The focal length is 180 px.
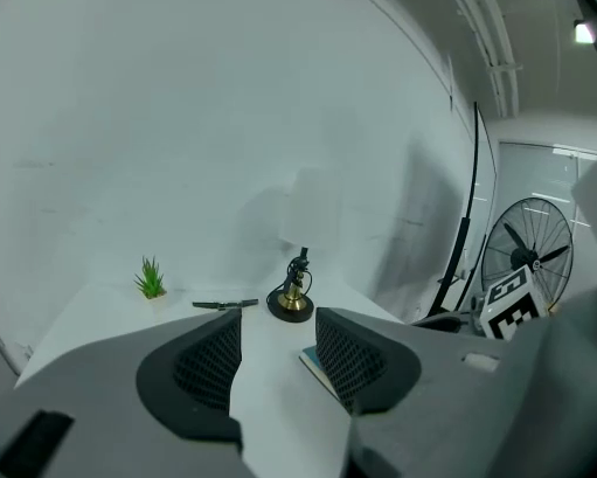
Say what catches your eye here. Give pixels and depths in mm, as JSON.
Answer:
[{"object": "notebook", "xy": [310, 359], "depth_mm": 331}]

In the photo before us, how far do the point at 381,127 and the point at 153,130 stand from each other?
790 millimetres

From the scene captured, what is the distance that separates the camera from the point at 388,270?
933mm

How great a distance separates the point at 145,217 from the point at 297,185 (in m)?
0.382

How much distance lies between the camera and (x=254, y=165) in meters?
0.431

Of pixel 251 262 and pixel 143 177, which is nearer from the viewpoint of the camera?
pixel 143 177

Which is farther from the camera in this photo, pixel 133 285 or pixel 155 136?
pixel 133 285

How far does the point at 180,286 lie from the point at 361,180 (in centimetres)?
70.6

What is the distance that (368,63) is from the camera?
49.7 centimetres

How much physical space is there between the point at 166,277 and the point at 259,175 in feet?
1.253

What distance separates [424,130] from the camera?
31.12 inches

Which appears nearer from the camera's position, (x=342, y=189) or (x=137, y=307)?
(x=137, y=307)

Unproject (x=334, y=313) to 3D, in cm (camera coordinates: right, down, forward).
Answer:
(2.1, 4.3, 9.9)

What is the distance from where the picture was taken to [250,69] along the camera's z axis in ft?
1.099

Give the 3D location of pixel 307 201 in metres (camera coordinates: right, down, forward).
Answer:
(0.021, -0.082, 0.380)

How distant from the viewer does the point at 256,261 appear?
1.714 ft

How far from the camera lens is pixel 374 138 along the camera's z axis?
2.001ft

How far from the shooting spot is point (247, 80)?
342 mm
